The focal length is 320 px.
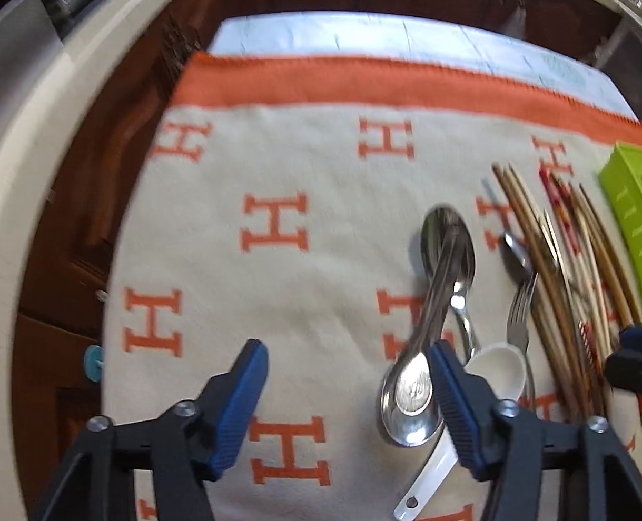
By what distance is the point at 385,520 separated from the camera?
141mm

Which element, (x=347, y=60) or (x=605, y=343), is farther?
(x=347, y=60)

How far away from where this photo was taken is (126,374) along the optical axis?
17.2 cm

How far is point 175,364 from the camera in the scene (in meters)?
0.177

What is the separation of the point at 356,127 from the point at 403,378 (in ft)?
0.622

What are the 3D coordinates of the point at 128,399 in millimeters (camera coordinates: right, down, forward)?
(-125, 88, 167)

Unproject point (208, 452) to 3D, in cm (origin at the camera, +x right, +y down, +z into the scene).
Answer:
(-2.8, 4.6, 6.6)

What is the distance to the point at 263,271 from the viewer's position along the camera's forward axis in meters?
0.199

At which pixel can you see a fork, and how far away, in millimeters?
(521, 305), 188 millimeters

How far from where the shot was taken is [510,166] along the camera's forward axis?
0.753 feet

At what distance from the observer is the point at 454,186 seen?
22.3 cm

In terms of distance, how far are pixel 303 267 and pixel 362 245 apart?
0.130ft

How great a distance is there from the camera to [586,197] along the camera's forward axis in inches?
8.55

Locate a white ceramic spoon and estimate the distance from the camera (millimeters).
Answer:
[497, 373], 171 millimeters

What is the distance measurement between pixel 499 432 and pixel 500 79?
1.188ft

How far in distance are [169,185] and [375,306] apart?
0.561 feet

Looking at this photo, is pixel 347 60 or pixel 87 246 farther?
pixel 347 60

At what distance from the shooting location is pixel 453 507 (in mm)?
141

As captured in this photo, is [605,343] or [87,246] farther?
[87,246]
